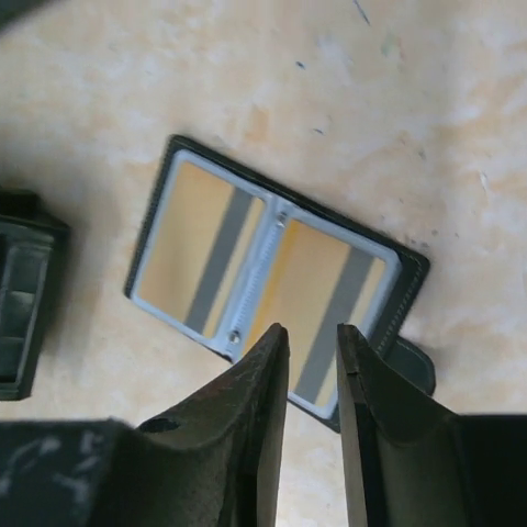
Are the gripper and the card holder near (249,262) aligned to within 4 centimetres?
=> Nope
Compute the depth of the card holder near (249,262) in camera coordinates. Give it in centimeters. Use a full sentence.
=> The photo places the card holder near (249,262) at a depth of 25.0 centimetres.
